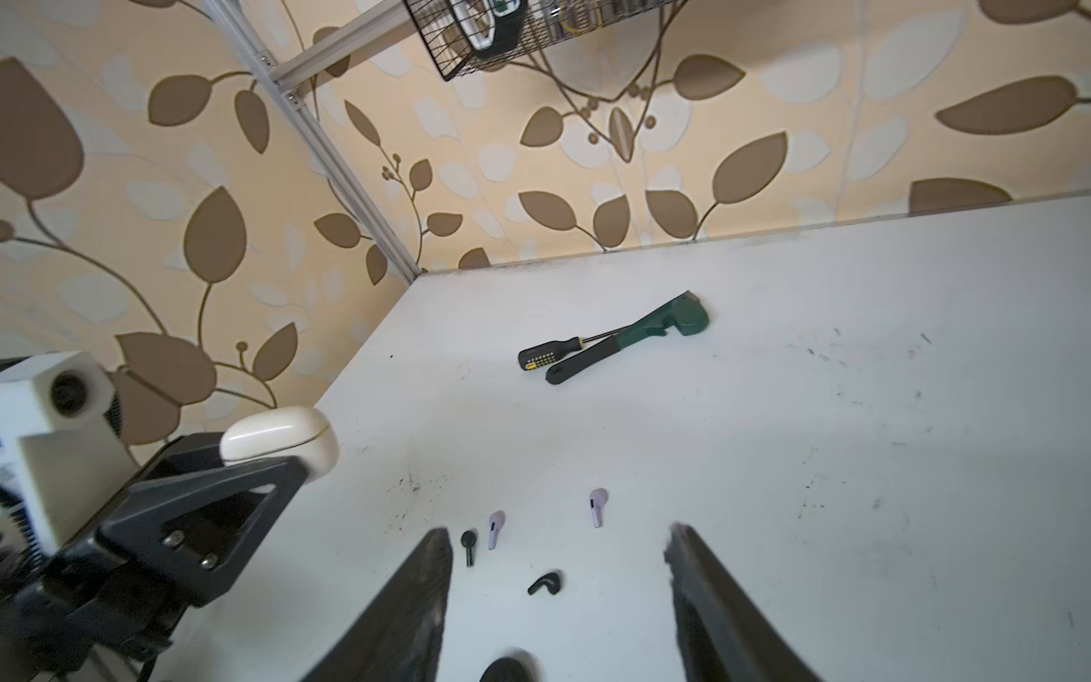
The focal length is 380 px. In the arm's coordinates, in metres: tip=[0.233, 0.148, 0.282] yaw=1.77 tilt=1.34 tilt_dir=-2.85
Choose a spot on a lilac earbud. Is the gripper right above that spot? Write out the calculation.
Lilac earbud: pixel (596, 493)
Going straight down, the gripper lands: below the image
Error right in the image ≈ -0.056 m
Error up in the image ≈ 0.155 m
Image right, in the arm's axes = (cos(yaw), sin(yaw)) = (cos(1.77), sin(1.77)) = (-0.198, 0.980)
Image up, in the arm's axes = (-sin(yaw), cos(yaw)) = (-0.980, -0.198)
Move = error right · image right + error up · image up = -0.056 · (-0.198, 0.980) + 0.155 · (-0.980, -0.198) = (-0.141, -0.086) m
Target = tip + move = (0.233, 0.148) + (-0.141, -0.086) = (0.092, 0.062) m
Length of the move = √((-0.141)² + (-0.086)²) = 0.165 m
Lined up (within 0.02 m)? 0.165 ≥ 0.02, so no
